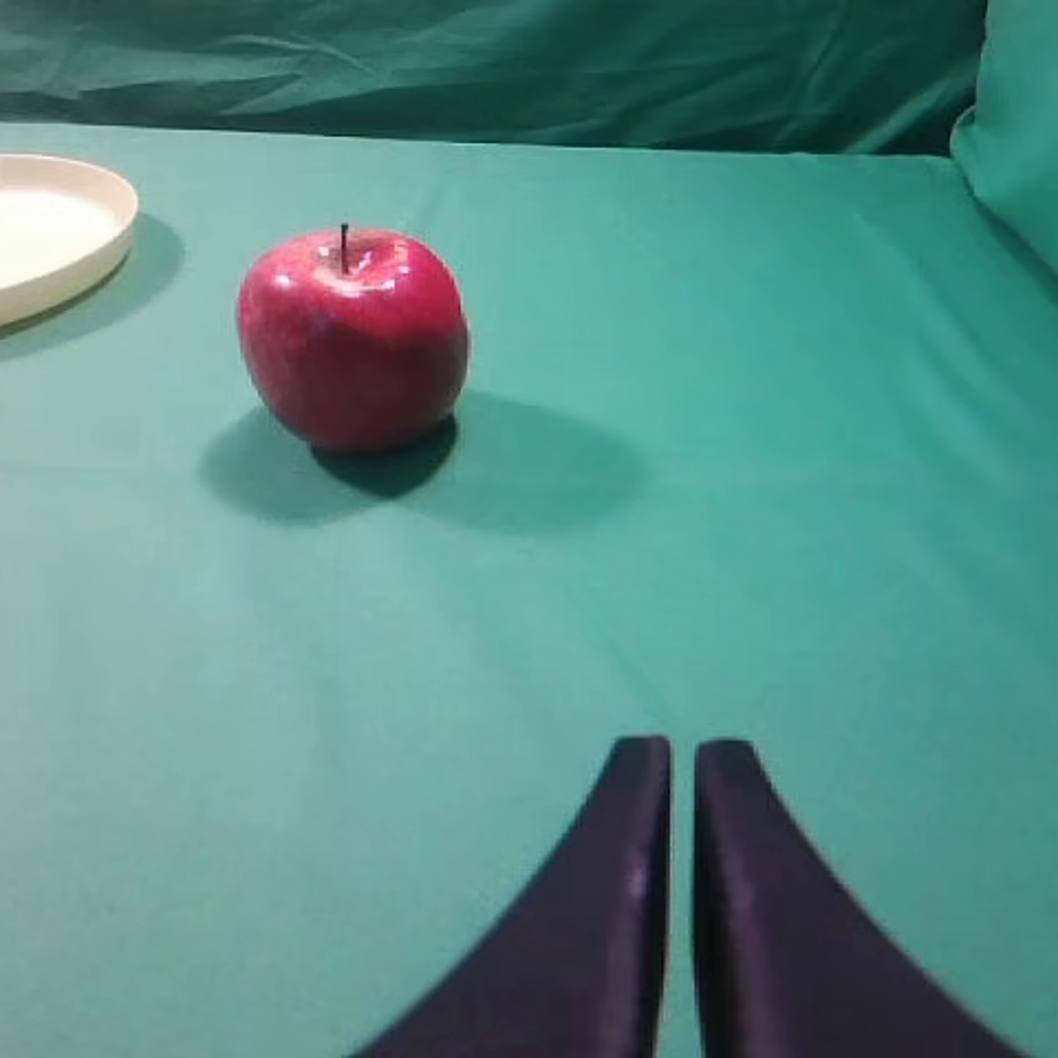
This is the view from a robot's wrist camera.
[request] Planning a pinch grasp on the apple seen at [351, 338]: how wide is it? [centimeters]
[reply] Roughly 7.3 cm.
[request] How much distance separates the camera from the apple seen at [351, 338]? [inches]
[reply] Roughly 13.6 in.
